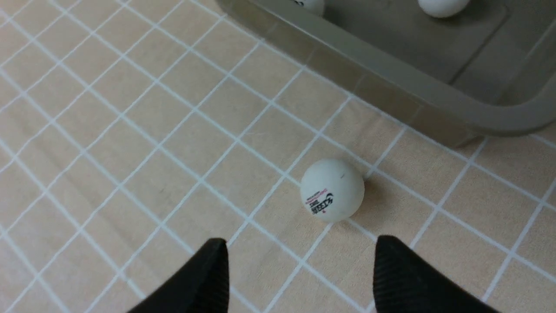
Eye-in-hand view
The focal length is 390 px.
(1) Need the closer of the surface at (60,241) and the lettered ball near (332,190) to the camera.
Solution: the lettered ball near (332,190)
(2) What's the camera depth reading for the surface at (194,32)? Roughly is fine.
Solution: 36cm
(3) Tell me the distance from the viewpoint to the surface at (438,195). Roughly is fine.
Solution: 26cm
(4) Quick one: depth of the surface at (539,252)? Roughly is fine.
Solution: 24cm
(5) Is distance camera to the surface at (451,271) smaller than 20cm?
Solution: no
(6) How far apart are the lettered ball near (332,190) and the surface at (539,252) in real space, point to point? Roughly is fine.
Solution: 13cm
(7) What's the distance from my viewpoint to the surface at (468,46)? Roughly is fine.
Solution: 30cm
